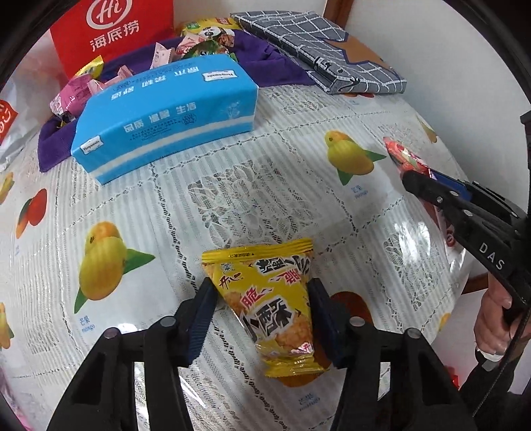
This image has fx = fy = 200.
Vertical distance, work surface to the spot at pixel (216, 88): 5.5 cm
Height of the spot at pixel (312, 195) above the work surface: 0.0 cm
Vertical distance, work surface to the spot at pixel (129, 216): 0.0 cm
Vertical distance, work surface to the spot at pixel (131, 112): 5.6 cm
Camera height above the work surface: 13.5 cm
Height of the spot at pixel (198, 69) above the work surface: 6.0 cm
